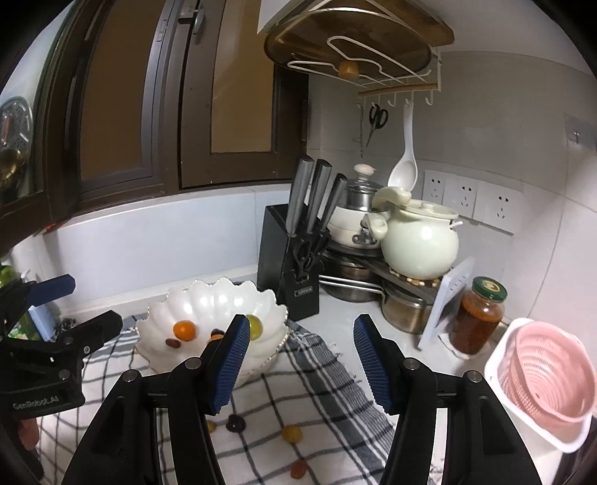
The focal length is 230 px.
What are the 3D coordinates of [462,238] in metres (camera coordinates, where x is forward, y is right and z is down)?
(0.444, 0.374, -0.042)

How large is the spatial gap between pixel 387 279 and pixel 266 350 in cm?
28.1

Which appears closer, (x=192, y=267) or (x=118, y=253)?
(x=118, y=253)

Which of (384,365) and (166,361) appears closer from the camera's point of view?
(384,365)

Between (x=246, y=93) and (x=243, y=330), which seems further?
(x=246, y=93)

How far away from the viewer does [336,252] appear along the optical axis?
0.528 meters

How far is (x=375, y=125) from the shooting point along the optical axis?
46.3 centimetres

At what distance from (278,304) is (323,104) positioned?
0.529m

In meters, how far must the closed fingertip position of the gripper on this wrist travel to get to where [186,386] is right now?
0.078

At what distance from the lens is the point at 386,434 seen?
23.2cm

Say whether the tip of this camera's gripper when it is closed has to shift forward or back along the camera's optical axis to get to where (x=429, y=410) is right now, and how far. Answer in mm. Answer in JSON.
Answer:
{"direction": "back", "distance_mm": 77}

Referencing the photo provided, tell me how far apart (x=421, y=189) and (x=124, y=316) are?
798 mm

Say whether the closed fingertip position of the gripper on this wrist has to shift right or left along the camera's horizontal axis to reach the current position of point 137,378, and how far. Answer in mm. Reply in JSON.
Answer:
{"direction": "left", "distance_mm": 62}

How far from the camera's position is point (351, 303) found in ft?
1.805

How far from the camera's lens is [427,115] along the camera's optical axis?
0.432 metres

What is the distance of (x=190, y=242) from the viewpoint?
0.486 meters

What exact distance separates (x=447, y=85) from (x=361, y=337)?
61.0 cm

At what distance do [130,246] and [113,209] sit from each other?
0.100 metres

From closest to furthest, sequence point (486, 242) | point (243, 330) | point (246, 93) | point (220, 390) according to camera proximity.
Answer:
point (220, 390)
point (243, 330)
point (486, 242)
point (246, 93)

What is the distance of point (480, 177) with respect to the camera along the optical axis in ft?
1.211

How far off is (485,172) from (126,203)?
0.809 meters

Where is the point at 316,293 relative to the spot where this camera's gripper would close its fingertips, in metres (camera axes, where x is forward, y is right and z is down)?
(0.358, 0.030, 0.042)

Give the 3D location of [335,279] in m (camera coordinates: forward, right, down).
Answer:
(0.515, 0.075, 0.052)

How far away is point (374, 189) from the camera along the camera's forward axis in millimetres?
471

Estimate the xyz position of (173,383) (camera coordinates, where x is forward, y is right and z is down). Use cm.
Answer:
(6.3, -4.5, 4.5)

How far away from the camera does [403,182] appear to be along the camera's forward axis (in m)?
0.436

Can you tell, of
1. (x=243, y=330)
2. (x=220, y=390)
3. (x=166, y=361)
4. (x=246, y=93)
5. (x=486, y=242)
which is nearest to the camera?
(x=220, y=390)
